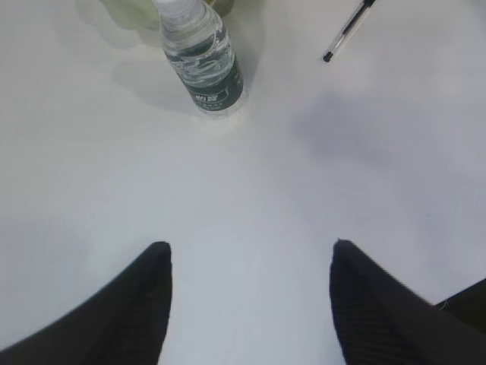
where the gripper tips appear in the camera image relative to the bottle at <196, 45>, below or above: Below.
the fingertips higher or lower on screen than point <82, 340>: Higher.
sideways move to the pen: 0.13 m to the right.
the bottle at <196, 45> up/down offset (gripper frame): 0.06 m up.
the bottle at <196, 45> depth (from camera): 0.30 m.
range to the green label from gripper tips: 0.27 m.
